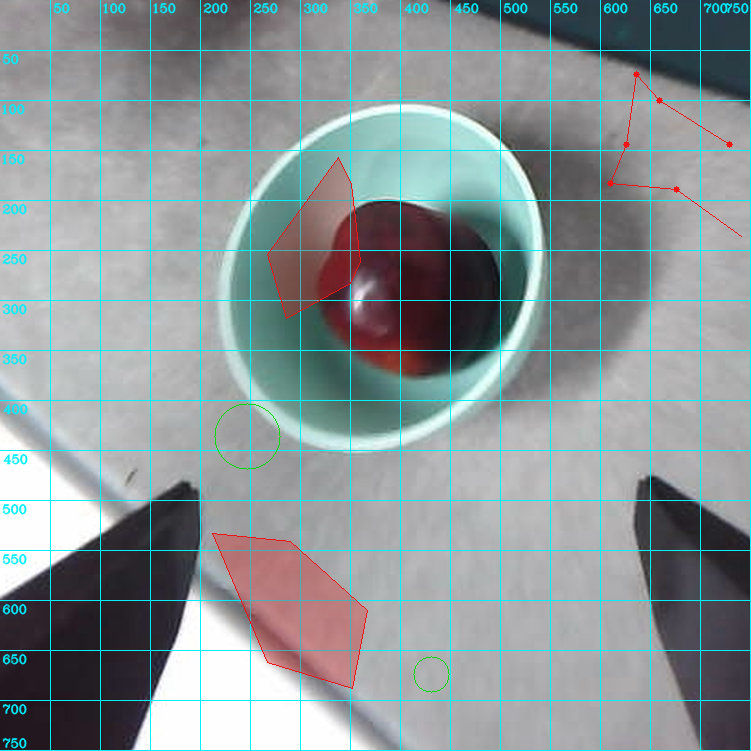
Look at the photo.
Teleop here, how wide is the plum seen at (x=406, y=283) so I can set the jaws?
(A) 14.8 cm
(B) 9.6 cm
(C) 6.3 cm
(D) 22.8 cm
C

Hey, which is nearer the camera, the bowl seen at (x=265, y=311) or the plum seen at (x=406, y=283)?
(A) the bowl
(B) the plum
B

